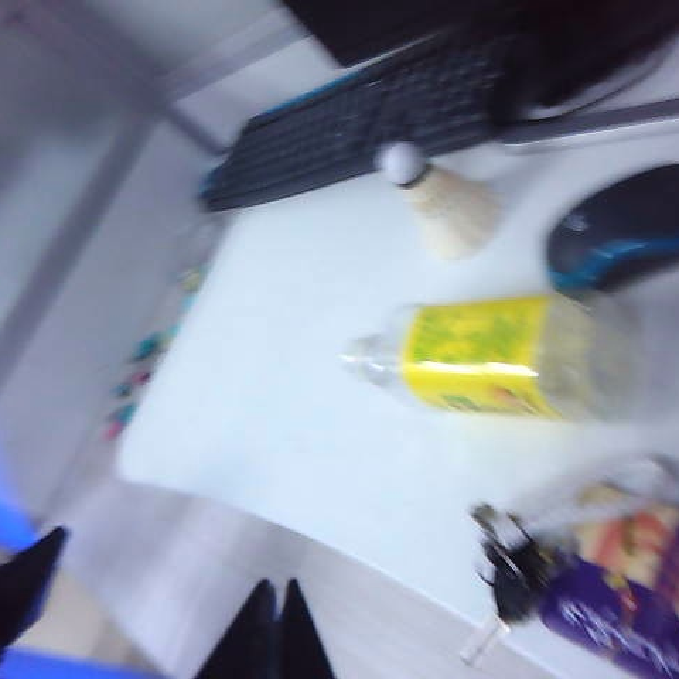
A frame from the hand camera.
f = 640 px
The gripper needs to line up with the bottle located at (x=553, y=354); what side-to-side move does that take (cm)? Leave out the unit. Positive means left.
-10.1
Along the gripper's pointing direction, would the bottle located at (x=553, y=354) lie beyond a 10 cm advance?
yes
